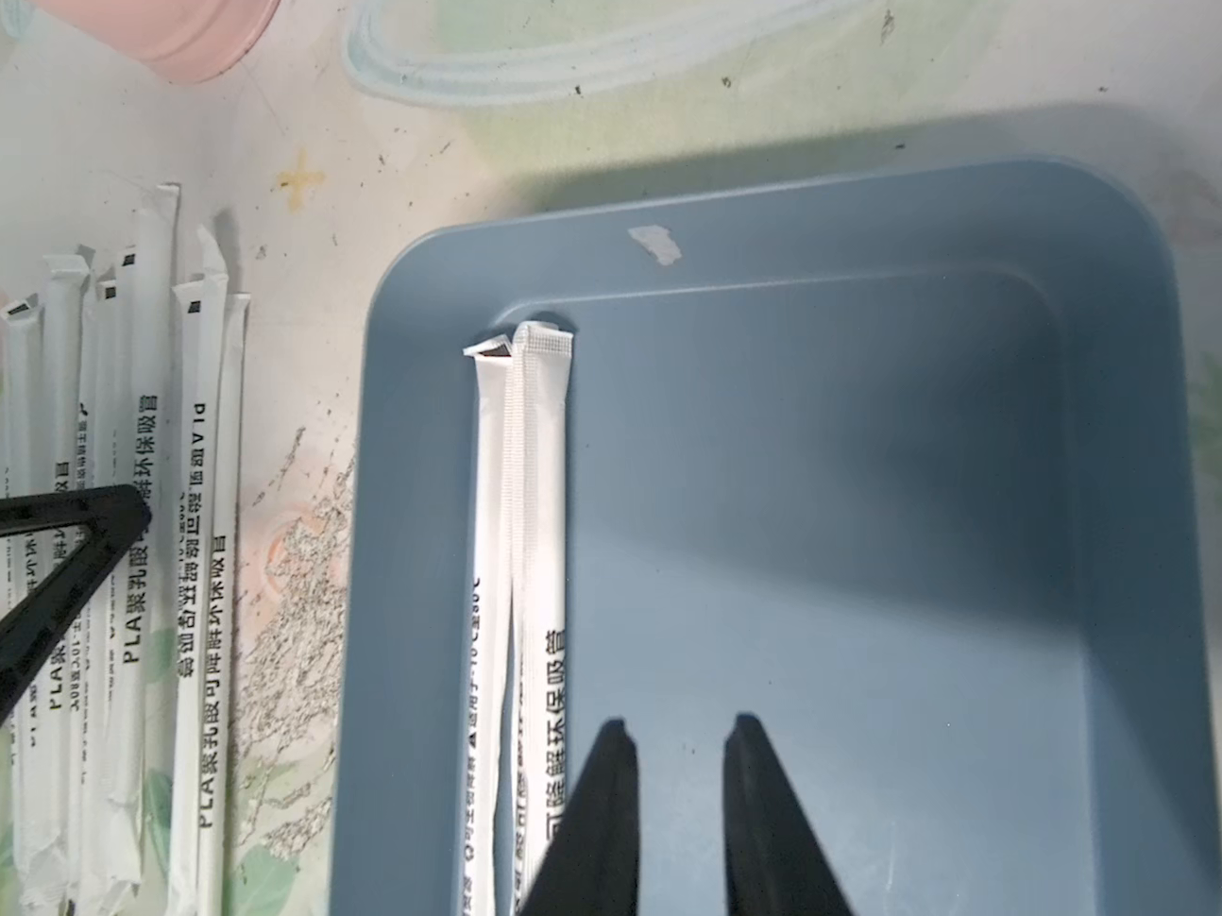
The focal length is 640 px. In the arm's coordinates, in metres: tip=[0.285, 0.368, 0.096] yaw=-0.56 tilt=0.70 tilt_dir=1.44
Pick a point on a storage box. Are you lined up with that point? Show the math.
Storage box: pixel (878, 478)
Where the gripper would land if lowered vertically: (765, 631)
Error right in the picture ≈ 0.030 m
Error up in the picture ≈ 0.038 m
Picture right, in the arm's axes = (cos(yaw), sin(yaw)) = (cos(-0.56), sin(-0.56)) = (0.847, -0.531)
Picture up, in the arm's axes = (-sin(yaw), cos(yaw)) = (0.531, 0.847)
Move = error right · picture right + error up · picture up = 0.030 · (0.847, -0.531) + 0.038 · (0.531, 0.847) = (0.046, 0.016) m
Goal = tip + move = (0.285, 0.368) + (0.046, 0.016) = (0.331, 0.384) m
Length of the move = √(0.046² + 0.016²) = 0.049 m
Lined up (within 0.02 m)? 0.049 ≥ 0.02, so no
